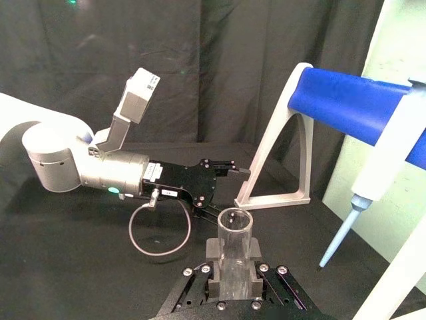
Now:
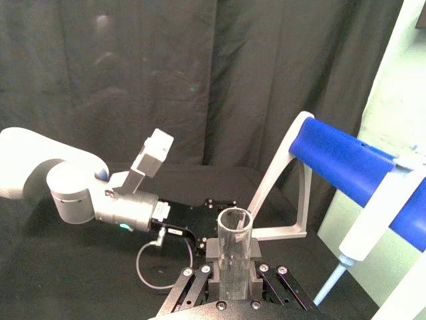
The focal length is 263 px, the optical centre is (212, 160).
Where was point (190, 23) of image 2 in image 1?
out of view
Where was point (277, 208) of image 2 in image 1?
[278, 178]
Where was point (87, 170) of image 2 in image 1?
[68, 131]
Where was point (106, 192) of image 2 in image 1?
[89, 150]
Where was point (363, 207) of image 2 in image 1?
[373, 145]
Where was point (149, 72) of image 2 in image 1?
[135, 43]
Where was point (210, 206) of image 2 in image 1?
[206, 166]
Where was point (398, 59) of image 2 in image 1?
[396, 16]
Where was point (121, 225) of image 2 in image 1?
[110, 189]
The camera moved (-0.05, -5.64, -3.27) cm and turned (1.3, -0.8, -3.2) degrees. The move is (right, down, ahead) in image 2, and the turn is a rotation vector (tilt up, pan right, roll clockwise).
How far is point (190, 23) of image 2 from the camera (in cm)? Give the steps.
Match in image 1: out of view, so can't triangulate
Depth by eye: about 68.0 cm
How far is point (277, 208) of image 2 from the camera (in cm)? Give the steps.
Match in image 1: (278, 178)
Lens distortion: small
Corrected for the turn = (278, 178) rotated by (-1.3, 0.8, 3.2) degrees = (281, 188)
Shift in y = 188 - 208 = -20 px
Pixels from centre = 188 - 160 = 28 px
Depth = (focal length * move down - pixels from centre * move ahead) / shift = (263 * (-5.64) - 28 * (-3.27)) / (-20) = (-1483.32 - (-91.56)) / (-20) = -1391.76 / (-20) = 69.6 cm
